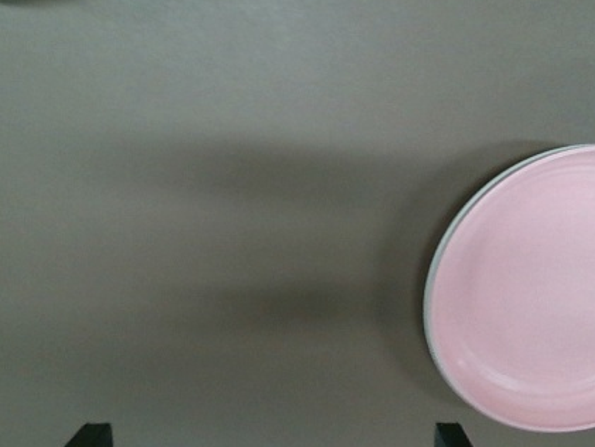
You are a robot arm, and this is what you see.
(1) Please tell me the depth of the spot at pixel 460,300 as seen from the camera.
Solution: 0.360 metres.
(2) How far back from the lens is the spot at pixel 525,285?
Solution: 0.364 metres.
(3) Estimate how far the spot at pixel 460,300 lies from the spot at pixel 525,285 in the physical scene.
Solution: 0.047 metres.
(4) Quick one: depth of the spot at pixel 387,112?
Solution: 0.337 metres.
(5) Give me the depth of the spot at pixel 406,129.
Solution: 0.340 metres.
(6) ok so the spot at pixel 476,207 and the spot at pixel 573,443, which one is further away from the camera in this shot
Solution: The spot at pixel 573,443.
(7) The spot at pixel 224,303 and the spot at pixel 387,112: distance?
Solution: 0.161 metres.
